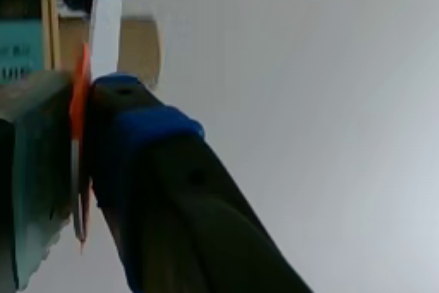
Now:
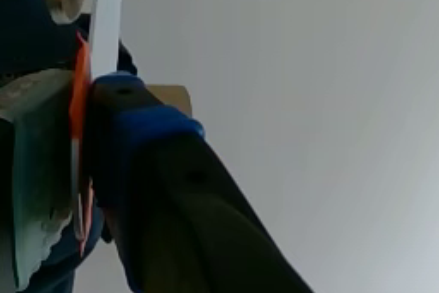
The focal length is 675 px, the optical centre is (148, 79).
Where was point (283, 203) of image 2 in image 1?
[255, 131]
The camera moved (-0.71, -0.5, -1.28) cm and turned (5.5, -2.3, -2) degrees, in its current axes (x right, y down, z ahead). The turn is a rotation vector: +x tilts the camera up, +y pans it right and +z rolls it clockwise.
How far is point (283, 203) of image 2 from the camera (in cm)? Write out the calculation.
In image 1: (255, 131)
Lens distortion: small
Without the rotation = (255, 131) rotated by (-5.5, 2.3, 2) degrees = (281, 202)
Shift in x = 281 - 283 = -2 px, too small to triangulate
Depth by eye: about 136.4 cm
